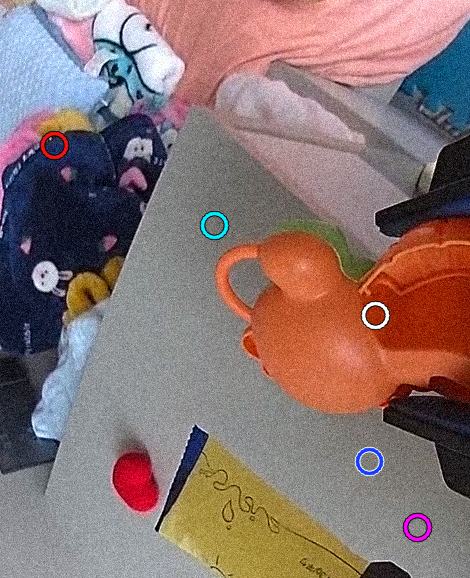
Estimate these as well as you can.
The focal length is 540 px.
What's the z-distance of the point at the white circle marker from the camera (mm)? 102mm
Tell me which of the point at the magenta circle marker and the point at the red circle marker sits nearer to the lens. the point at the magenta circle marker
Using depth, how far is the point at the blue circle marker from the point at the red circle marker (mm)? 473mm
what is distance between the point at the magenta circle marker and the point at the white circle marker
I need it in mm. 190mm
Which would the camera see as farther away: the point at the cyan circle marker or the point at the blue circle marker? the point at the cyan circle marker
